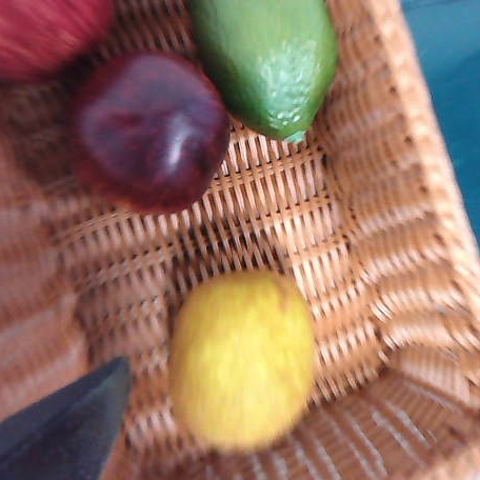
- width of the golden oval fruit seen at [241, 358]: 59 mm
